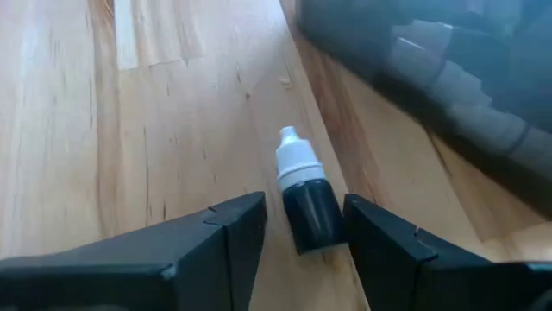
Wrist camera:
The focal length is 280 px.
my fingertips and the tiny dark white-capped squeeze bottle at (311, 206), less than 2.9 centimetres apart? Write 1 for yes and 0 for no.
1

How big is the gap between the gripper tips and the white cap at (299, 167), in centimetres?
1.6

